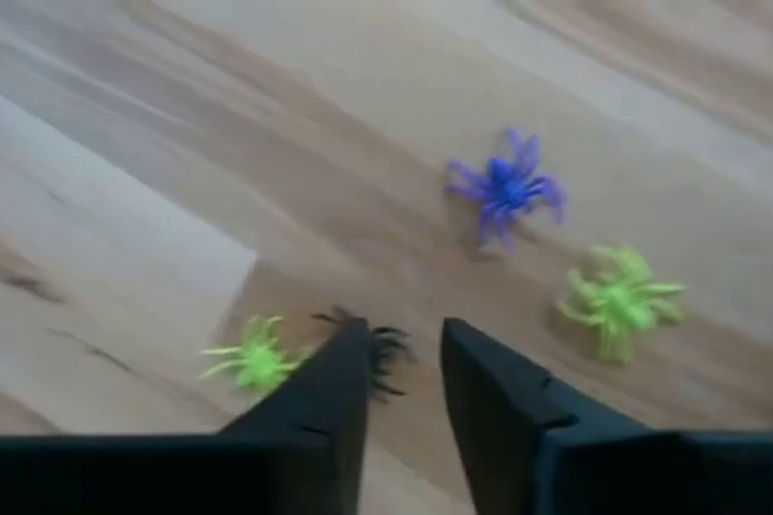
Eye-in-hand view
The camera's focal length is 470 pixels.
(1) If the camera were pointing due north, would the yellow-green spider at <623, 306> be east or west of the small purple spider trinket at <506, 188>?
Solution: east
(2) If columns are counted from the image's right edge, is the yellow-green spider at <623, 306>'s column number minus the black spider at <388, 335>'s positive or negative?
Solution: negative
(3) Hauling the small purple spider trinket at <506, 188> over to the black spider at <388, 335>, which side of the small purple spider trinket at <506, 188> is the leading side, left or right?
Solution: left
